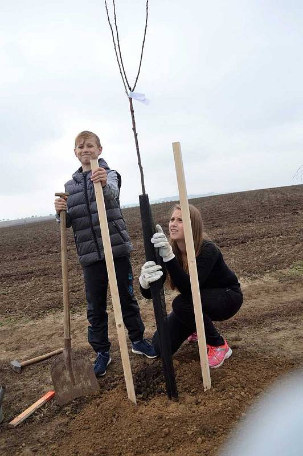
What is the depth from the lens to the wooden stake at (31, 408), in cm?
282.8
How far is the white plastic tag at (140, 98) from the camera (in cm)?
239.8
